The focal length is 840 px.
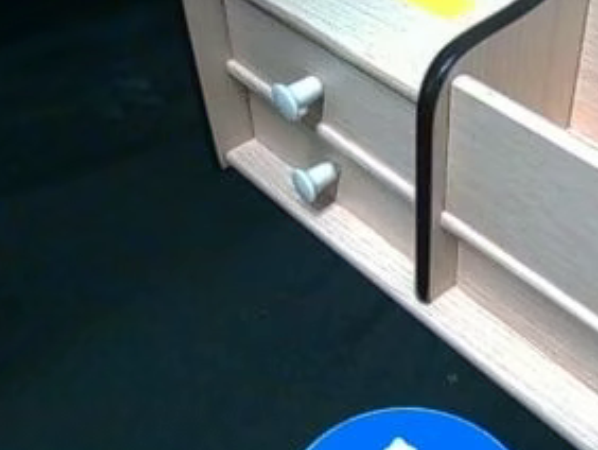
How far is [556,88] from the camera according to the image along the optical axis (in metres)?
0.243

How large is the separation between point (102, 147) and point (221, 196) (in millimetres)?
62

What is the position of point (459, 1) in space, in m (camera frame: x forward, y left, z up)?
(0.251, -0.049, 0.068)

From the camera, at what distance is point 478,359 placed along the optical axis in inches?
9.87

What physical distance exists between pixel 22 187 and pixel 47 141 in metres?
0.029

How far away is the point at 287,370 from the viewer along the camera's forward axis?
0.259m

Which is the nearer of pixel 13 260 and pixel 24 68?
pixel 13 260

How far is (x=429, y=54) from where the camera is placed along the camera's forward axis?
23.3 centimetres

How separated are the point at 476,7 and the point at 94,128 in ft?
0.587

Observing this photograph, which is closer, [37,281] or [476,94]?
[476,94]

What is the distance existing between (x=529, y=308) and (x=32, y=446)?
0.491 ft

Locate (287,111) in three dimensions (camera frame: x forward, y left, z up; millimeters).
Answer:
(269, 3, 36)

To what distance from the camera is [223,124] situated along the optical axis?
321mm

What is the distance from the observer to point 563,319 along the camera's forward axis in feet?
0.732

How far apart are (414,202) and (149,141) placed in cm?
14.0

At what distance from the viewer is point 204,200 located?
1.048 ft

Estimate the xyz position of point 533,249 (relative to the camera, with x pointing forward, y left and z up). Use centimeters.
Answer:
(21.4, -6.1, -0.6)

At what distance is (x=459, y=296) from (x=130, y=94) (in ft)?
0.607

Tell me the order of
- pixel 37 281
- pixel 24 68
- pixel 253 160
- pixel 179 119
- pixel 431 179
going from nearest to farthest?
1. pixel 431 179
2. pixel 37 281
3. pixel 253 160
4. pixel 179 119
5. pixel 24 68

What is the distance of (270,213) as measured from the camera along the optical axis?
0.311 metres

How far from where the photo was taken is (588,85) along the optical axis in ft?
0.807

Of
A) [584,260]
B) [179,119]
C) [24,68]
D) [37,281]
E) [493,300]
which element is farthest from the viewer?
[24,68]
